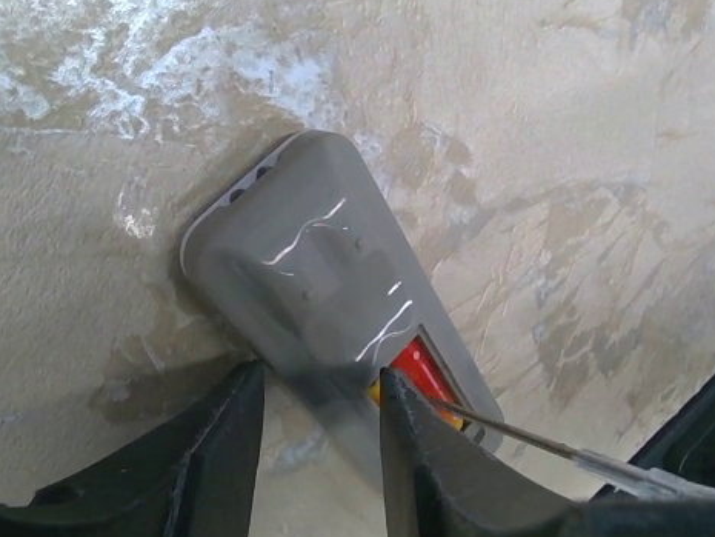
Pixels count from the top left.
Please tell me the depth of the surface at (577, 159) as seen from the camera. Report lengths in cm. 22
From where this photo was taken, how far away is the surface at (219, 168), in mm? 137
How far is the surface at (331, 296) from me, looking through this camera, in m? 0.14
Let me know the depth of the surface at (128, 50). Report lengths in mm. 119
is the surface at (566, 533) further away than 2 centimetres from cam Yes.
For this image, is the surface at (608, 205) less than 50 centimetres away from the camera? Yes.
